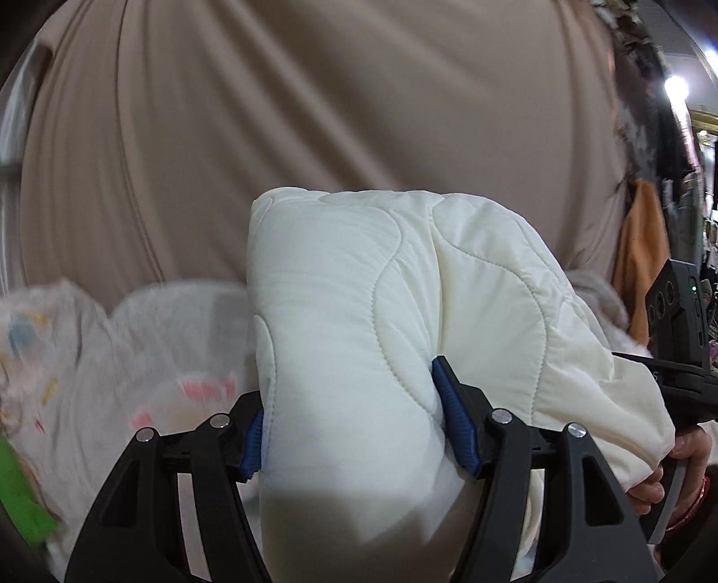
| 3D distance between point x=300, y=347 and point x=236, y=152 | 399 mm |
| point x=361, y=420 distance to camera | 83 mm |
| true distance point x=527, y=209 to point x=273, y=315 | 651 mm |
